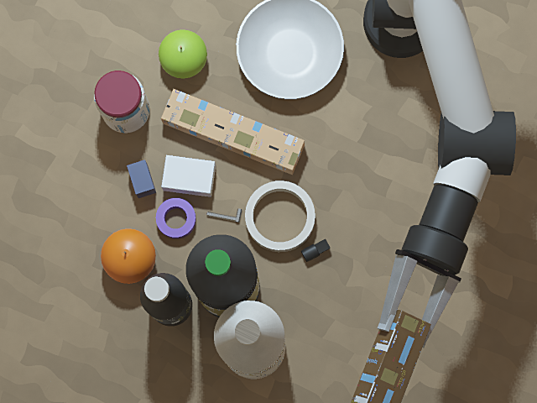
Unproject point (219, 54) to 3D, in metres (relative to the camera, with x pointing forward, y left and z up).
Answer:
(2.150, 0.071, 0.212)

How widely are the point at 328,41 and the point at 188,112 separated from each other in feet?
0.744

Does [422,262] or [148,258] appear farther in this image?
[148,258]

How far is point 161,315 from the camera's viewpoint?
1.944m

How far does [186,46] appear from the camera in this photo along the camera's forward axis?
2.087m

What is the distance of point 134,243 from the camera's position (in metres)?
2.042

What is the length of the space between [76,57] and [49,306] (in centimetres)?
36.0

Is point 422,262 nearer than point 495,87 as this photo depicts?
Yes

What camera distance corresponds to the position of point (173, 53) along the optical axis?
208.7cm

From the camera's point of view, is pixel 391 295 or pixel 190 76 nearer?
pixel 391 295

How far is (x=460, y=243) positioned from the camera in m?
1.844

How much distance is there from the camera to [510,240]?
2.101 m

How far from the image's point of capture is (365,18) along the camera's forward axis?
2.121 m

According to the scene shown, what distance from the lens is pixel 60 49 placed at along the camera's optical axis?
7.067 feet

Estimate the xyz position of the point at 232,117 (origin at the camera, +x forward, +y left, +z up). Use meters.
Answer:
(2.096, 0.050, 0.117)

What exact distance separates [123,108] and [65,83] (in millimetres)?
158

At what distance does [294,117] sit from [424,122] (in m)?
0.185
